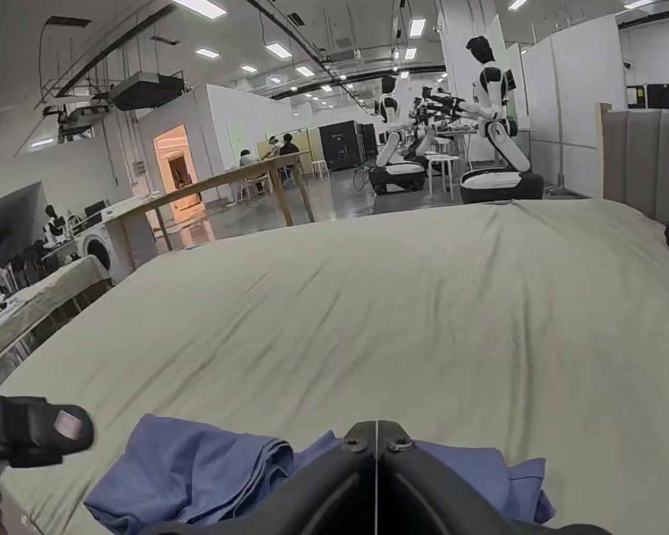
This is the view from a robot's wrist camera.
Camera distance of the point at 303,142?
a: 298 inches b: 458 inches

a

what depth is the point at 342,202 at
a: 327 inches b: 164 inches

b

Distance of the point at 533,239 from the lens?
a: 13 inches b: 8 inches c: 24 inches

c

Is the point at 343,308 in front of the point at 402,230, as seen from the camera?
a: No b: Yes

b

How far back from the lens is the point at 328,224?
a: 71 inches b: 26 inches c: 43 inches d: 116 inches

c

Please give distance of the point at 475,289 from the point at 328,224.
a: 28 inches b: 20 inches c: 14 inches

a

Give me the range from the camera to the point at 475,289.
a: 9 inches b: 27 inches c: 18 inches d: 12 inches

c

